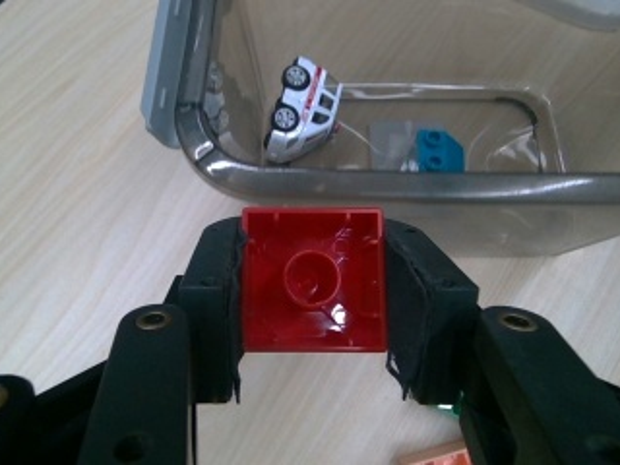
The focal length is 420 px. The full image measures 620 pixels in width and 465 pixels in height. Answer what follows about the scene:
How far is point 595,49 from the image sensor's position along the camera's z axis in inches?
12.78

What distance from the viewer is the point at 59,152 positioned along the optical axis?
0.953 feet

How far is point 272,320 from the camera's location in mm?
94

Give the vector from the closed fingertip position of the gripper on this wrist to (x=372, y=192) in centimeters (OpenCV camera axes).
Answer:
(2.1, -2.1, 2.6)

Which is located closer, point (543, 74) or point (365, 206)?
point (365, 206)

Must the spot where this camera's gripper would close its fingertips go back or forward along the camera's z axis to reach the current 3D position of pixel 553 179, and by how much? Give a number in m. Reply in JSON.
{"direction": "forward", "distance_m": 0.029}

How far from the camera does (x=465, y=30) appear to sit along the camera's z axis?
33.0cm

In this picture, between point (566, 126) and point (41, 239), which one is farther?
point (566, 126)

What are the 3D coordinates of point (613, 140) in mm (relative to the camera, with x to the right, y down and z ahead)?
(202, -62, 299)

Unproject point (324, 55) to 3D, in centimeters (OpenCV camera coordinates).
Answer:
(1.0, -13.4, 32.1)

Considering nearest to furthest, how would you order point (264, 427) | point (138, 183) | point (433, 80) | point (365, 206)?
1. point (365, 206)
2. point (264, 427)
3. point (138, 183)
4. point (433, 80)

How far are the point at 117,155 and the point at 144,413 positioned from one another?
0.909 feet

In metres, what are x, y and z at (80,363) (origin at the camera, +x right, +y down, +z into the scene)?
(-0.138, 0.079, 0.241)

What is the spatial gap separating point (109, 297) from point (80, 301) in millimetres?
19

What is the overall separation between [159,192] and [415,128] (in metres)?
0.182

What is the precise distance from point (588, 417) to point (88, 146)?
0.319 m

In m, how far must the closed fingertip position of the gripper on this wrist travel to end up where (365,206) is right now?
0.040

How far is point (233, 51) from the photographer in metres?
0.211

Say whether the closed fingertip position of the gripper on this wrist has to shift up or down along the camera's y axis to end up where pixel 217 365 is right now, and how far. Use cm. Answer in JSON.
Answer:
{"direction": "down", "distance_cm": 1.7}

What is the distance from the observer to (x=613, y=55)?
32.3cm

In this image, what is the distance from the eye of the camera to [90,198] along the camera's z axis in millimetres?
278

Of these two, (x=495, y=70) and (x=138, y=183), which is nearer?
(x=138, y=183)

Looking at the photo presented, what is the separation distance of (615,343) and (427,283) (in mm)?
237

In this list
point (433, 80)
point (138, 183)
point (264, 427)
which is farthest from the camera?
point (433, 80)

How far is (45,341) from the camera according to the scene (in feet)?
0.802

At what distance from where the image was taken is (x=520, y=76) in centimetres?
31.6
